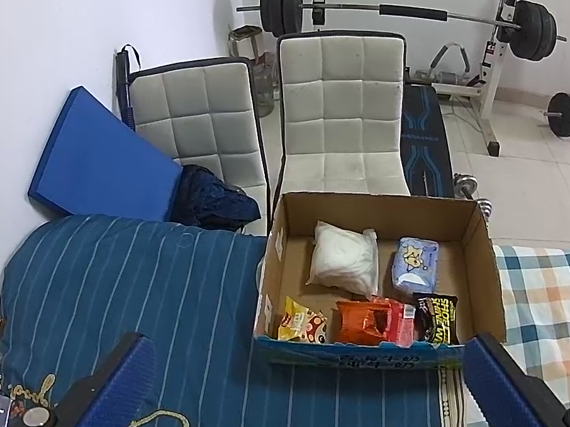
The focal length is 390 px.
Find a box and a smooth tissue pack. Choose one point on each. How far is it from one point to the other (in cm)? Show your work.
Box: pixel (483, 273), depth ≈ 54.3 cm
Smooth tissue pack: pixel (416, 263), depth ≈ 59.7 cm
Offset in the image plane ≈ 9.5 cm
Depth offset = 59.7 - 54.3 = 5.4 cm
Total distance = sqrt(offset in the image plane^2 + depth offset^2) = sqrt(9.5^2 + 5.4^2) = 10.9 cm
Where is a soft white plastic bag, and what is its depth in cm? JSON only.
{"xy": [345, 261], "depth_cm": 58.3}
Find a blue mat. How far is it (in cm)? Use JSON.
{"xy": [96, 157], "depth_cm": 79.9}
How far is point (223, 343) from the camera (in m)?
0.56
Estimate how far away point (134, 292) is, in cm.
60.4
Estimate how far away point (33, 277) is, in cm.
57.5
